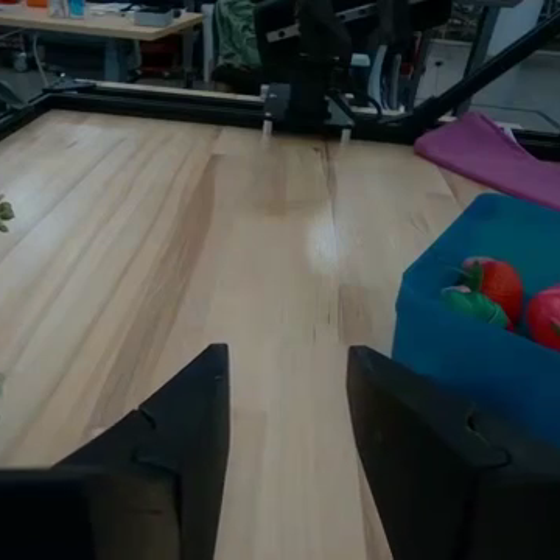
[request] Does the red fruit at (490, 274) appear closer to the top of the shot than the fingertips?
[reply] Yes.
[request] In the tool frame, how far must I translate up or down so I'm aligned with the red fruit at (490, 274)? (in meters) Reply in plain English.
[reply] The up/down offset of the red fruit at (490, 274) from the tool axis, in the gripper's own frame, is 0.042 meters down.
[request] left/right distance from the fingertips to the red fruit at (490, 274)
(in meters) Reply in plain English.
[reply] For the fingers to line up with the red fruit at (490, 274), the hand should shift 0.139 meters to the right.
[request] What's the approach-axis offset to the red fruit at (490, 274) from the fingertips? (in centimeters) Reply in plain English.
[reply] Depth-wise, along the approach, the red fruit at (490, 274) lies in front of the fingers by 19.1 centimeters.
